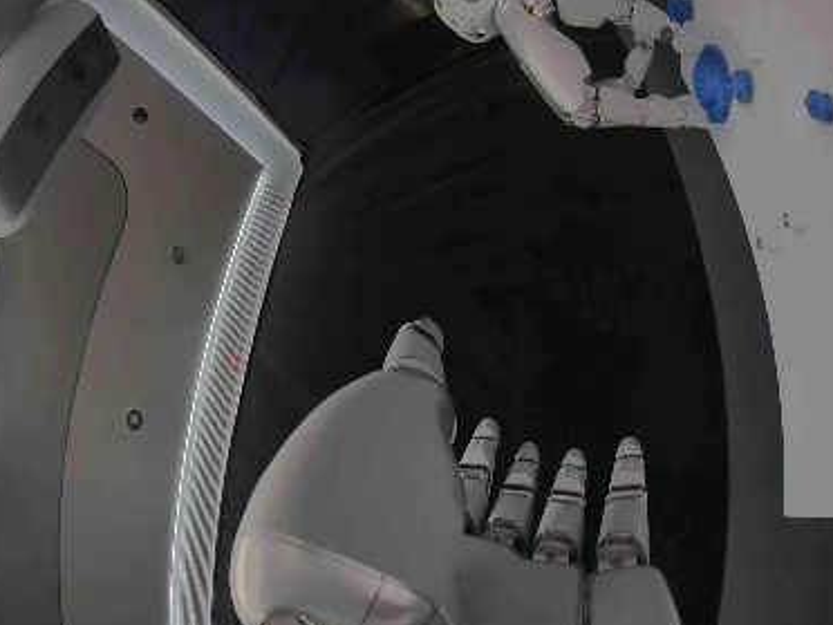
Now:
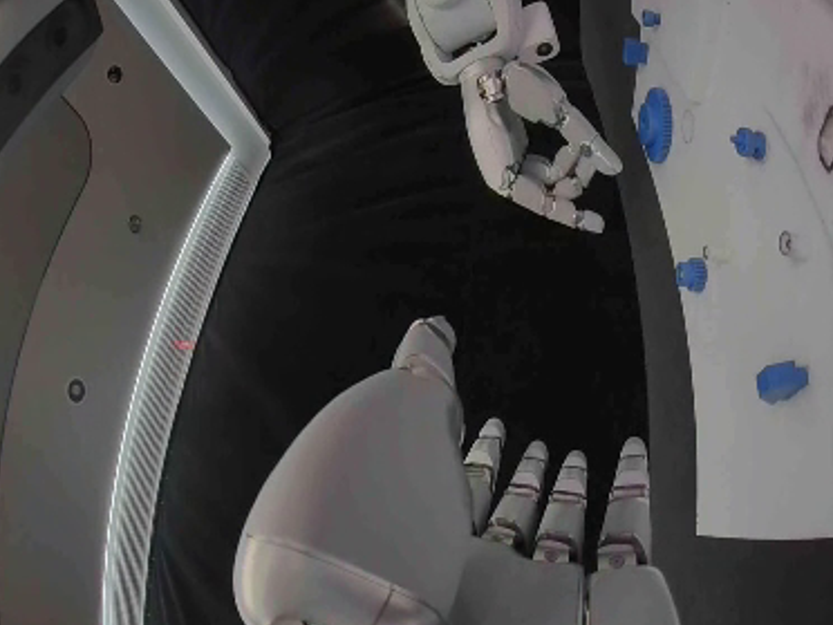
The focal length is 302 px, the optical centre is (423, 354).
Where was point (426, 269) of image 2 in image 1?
[476, 260]
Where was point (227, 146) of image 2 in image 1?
[259, 167]
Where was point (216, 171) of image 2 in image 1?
[251, 192]
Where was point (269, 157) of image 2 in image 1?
[302, 170]
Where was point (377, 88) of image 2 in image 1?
[402, 84]
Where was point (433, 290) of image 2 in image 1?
[481, 278]
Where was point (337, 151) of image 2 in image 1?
[369, 153]
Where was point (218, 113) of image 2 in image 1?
[246, 135]
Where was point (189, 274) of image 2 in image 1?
[234, 295]
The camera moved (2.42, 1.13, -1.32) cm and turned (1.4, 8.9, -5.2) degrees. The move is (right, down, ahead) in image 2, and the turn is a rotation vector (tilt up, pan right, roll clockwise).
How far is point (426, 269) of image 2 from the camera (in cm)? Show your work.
Same point in image 1: (476, 260)
Lens distortion: too large to triangulate
Depth ≈ 76.2 cm
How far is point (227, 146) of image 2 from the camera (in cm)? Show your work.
Same point in image 1: (259, 167)
Lens distortion: too large to triangulate
Depth ≈ 118.0 cm
